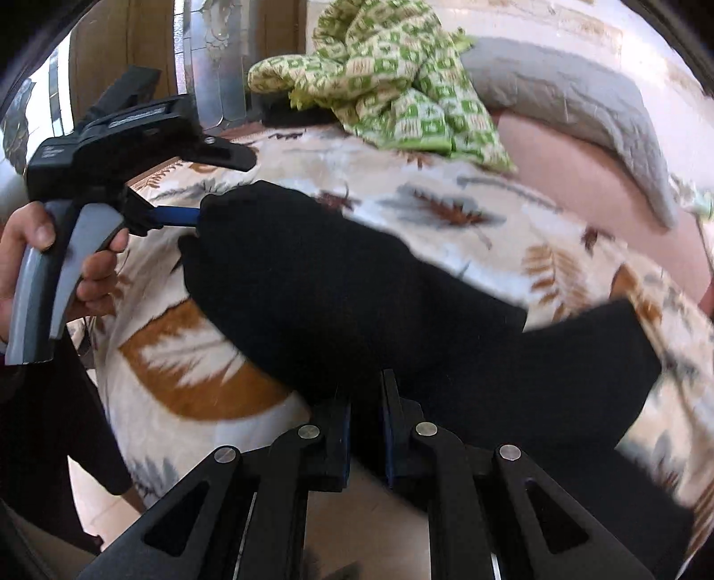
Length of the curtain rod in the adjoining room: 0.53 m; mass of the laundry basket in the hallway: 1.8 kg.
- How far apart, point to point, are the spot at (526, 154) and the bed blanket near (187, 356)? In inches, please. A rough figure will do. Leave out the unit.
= 25
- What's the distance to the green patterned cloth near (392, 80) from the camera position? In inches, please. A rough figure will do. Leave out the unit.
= 15
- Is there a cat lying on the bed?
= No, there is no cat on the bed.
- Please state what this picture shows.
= The picture shows a dark garment lying on a bed, with a hand-held gripping device holding one end of it and another gripper's jaws in the foreground.
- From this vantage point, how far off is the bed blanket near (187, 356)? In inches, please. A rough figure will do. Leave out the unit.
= 6
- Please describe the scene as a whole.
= A black garment is spread across a bed covered with a leaf-patterned sheet. A hand at the left operates a black and grey gripping device at one end of the garment, while dark gripper jaws extend from the bottom of the view. Bundled patterned fabric and a grey pillow lie toward the back of the bed.
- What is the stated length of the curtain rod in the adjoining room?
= The stated length of the curtain rod is 0.53 m.
